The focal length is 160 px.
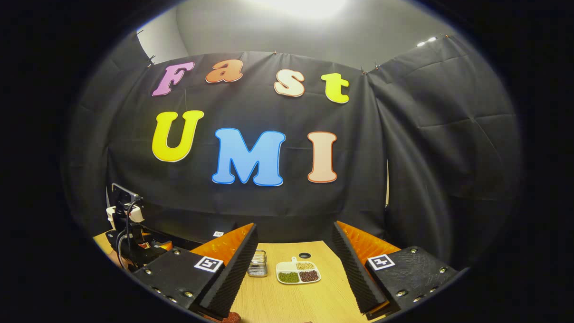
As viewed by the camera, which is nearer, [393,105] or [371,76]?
[393,105]

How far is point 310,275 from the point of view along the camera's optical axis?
1.263 feet

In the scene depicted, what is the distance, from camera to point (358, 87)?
2.909 ft

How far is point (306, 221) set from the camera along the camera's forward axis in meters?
0.720

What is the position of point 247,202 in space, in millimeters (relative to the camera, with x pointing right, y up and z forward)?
(-188, -220, 683)

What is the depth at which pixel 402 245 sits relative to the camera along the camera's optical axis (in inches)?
19.76

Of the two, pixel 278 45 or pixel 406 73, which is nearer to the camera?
pixel 406 73

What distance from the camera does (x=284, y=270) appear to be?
16.59 inches

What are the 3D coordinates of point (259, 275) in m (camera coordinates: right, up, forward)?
(-0.101, -0.443, 0.380)

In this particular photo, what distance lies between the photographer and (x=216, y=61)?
72.4 cm

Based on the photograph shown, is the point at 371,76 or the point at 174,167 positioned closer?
the point at 174,167

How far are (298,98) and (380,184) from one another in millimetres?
716

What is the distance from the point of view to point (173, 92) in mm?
638

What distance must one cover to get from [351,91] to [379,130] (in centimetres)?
36.1

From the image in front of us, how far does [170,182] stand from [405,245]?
1261 mm

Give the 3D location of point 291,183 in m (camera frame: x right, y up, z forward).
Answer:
(0.021, -0.121, 0.728)

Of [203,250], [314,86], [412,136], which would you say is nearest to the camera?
[203,250]

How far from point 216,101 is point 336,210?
923 mm

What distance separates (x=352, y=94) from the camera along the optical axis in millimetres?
868

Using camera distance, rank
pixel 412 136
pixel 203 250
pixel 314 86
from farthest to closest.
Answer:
pixel 314 86 → pixel 412 136 → pixel 203 250

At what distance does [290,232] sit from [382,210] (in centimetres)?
53.4

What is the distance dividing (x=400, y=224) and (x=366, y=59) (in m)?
1.597

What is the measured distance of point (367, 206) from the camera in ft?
2.380
